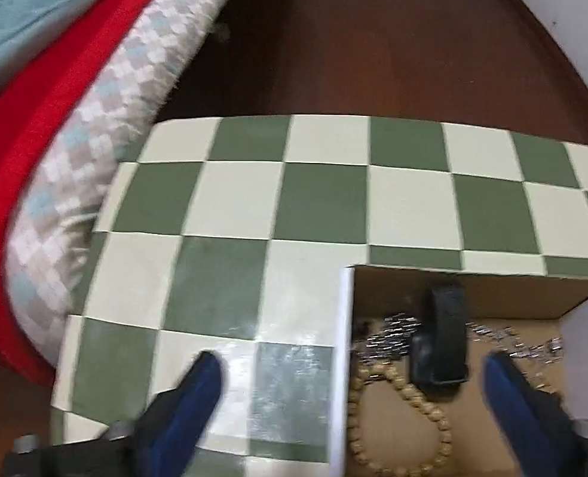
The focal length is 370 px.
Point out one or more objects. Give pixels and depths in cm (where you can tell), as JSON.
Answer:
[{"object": "black band", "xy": [440, 339]}, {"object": "green-and-cream checkered table", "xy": [253, 181], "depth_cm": 31.2}, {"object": "bed", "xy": [20, 74]}, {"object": "silver chain", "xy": [386, 339]}, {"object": "open cardboard box", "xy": [521, 292], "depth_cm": 19.2}, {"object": "wooden bead bracelet", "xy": [400, 423]}]

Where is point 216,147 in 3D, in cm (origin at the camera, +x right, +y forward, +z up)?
(-7.5, 33.6, 8.5)

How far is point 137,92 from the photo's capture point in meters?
0.417

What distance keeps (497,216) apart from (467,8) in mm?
1656

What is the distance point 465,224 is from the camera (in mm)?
273

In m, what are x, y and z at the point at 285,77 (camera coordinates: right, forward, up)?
(-0.038, 1.081, 0.507)

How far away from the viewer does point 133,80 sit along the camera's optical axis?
0.419 meters

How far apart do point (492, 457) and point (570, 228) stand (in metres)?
0.213

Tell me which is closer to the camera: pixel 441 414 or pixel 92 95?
pixel 441 414

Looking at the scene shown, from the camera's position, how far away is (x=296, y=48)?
1171 millimetres

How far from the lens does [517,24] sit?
1.284 metres

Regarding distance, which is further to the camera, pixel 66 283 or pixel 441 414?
pixel 66 283

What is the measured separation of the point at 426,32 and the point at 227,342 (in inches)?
55.80

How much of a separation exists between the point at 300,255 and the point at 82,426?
0.717ft

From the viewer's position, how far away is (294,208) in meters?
0.294

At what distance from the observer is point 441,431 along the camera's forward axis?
196 mm

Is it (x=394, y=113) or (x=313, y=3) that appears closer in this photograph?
(x=394, y=113)

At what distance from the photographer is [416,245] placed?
0.878 ft
